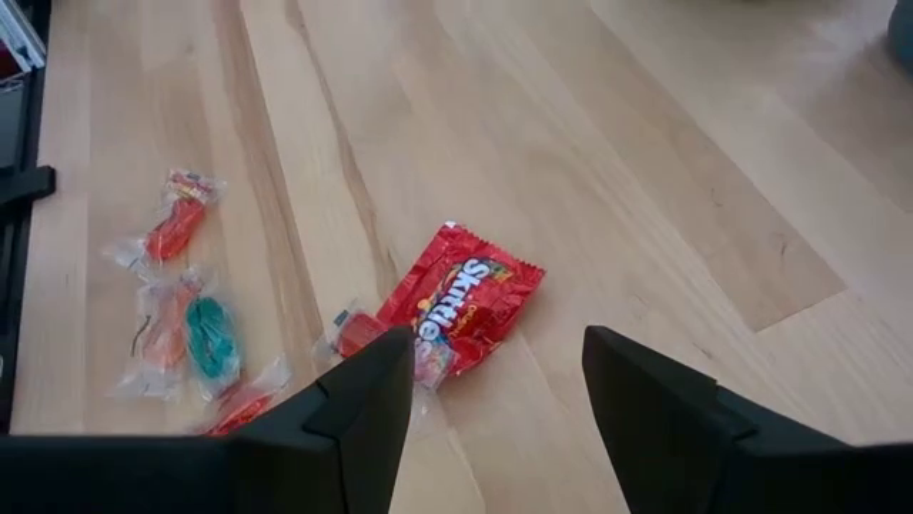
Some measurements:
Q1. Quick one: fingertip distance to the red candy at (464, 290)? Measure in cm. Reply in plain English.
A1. Distance from the fingertips to the red candy at (464, 290): 11 centimeters.

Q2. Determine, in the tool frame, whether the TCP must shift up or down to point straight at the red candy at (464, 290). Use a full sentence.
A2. Move the gripper down.

